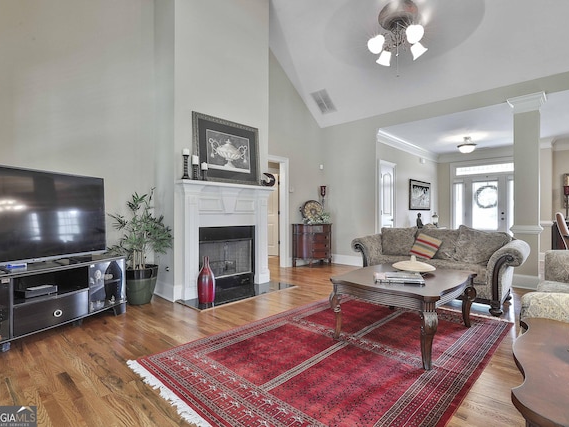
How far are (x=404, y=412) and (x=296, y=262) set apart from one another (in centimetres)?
439

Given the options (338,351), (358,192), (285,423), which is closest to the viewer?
(285,423)

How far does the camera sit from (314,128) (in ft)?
21.1

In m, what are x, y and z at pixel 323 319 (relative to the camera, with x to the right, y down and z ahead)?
(0.39, 1.04, 2.97)

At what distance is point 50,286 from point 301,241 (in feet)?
12.8

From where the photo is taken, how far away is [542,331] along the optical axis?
1333mm

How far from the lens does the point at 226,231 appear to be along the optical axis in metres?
4.17

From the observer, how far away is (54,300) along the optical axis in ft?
8.61

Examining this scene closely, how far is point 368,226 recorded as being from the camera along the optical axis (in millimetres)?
5884

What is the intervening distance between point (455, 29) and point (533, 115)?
164 centimetres

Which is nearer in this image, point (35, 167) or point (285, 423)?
point (285, 423)

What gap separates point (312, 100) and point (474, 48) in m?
2.88

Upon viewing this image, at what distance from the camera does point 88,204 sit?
3.09 metres

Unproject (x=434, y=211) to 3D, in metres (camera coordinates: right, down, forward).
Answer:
(4.12, -0.06, 8.21)

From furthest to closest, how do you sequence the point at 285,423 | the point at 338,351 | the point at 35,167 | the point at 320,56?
the point at 320,56, the point at 35,167, the point at 338,351, the point at 285,423

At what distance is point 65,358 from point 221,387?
127cm

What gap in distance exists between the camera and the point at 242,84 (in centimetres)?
432

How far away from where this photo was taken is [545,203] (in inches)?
260

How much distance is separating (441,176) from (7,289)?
8985 mm

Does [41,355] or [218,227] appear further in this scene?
[218,227]

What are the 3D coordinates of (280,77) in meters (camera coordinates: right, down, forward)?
(-0.07, -2.57, 5.75)

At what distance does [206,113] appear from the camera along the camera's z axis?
13.0 feet

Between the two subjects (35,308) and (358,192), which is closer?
(35,308)
